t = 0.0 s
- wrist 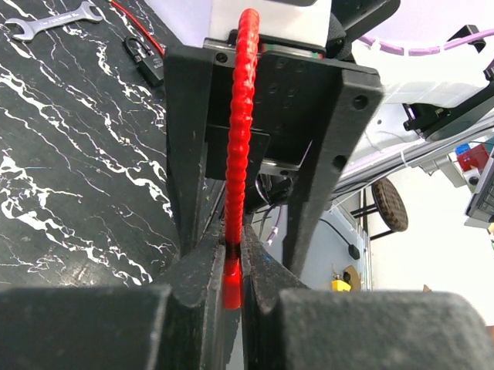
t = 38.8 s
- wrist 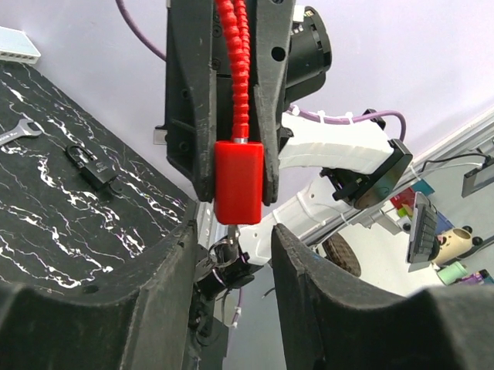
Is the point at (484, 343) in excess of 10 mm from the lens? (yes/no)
yes
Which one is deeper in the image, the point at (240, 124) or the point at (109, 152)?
the point at (109, 152)
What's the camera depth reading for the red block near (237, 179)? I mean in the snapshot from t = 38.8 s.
approximately 124 mm
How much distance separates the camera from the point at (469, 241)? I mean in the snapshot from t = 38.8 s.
approximately 2681 mm
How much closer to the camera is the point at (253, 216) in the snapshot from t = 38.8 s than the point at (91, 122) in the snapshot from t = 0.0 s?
353 mm
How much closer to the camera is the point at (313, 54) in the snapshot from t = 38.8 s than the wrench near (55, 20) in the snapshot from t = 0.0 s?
229 mm
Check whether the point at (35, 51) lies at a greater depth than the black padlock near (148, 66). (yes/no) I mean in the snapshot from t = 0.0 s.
no
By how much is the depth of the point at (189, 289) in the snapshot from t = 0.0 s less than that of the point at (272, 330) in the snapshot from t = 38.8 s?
692 mm
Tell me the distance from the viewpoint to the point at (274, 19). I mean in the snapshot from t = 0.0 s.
approximately 160 mm
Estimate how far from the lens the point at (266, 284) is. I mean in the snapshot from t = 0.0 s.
approximately 79 mm
